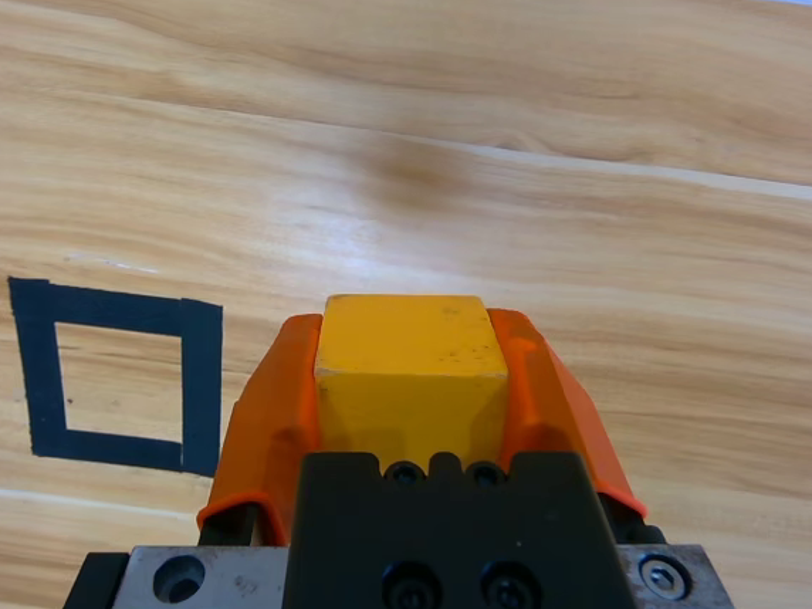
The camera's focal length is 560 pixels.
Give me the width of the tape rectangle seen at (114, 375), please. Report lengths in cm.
10.0
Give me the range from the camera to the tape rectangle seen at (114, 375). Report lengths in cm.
27.7
